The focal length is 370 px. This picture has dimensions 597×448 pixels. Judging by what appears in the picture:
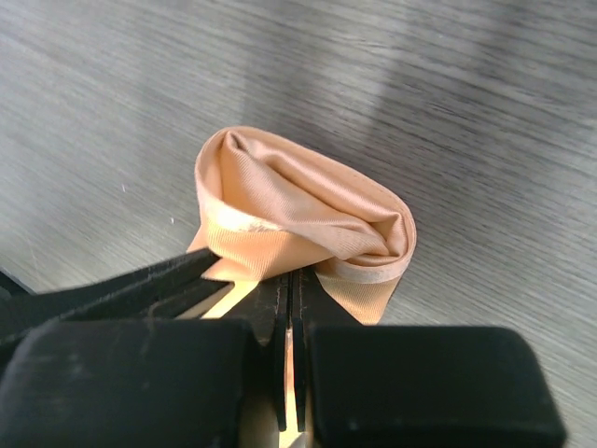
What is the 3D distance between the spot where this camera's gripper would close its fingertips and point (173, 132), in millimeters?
79

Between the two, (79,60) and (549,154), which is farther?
(79,60)

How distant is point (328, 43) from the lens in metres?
0.113

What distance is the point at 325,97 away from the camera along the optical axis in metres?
0.122

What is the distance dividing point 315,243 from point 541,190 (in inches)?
2.64

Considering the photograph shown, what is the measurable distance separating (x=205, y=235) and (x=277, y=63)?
63mm

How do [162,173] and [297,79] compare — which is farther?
[162,173]

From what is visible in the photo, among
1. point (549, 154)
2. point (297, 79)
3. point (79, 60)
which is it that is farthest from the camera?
point (79, 60)

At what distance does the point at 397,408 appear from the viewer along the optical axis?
3.0 cm

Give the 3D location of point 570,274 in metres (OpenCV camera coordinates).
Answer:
(0.083, 0.016, 0.110)

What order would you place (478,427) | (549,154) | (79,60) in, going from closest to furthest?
(478,427) < (549,154) < (79,60)

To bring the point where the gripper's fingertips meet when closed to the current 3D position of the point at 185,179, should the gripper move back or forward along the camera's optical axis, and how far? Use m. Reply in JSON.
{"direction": "forward", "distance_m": 0.021}

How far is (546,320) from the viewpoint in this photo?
0.395 ft

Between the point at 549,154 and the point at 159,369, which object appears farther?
the point at 549,154

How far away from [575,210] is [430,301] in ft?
0.186

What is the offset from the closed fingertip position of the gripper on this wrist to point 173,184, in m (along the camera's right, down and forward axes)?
(-0.058, -0.037, 0.027)

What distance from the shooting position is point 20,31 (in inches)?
6.98

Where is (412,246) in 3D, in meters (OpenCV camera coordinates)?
(0.037, 0.008, 0.120)

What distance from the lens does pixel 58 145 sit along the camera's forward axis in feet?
0.676

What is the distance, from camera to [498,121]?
0.101 metres

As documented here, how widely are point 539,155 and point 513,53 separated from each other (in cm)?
2.8

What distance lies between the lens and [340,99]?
12.0 cm

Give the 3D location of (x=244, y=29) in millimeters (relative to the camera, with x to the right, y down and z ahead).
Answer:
(-19, -66, 124)

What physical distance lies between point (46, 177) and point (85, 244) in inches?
1.90

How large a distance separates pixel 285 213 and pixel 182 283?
40mm

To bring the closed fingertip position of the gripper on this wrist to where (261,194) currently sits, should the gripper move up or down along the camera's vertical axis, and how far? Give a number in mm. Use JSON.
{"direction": "up", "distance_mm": 27}

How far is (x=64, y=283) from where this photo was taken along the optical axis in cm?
28.9
